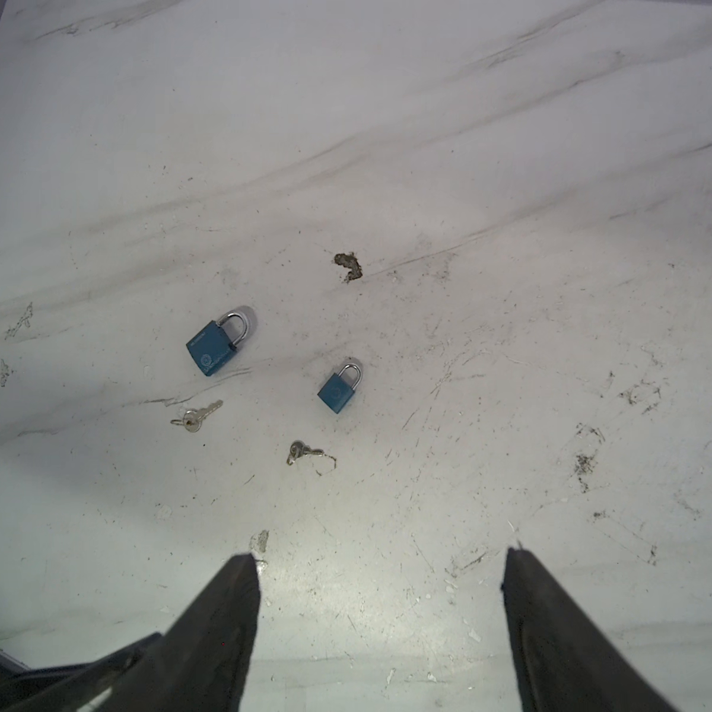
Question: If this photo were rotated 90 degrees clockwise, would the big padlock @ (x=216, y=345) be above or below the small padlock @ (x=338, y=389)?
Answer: above

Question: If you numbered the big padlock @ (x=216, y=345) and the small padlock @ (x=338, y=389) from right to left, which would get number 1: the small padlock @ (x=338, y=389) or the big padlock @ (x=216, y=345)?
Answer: the small padlock

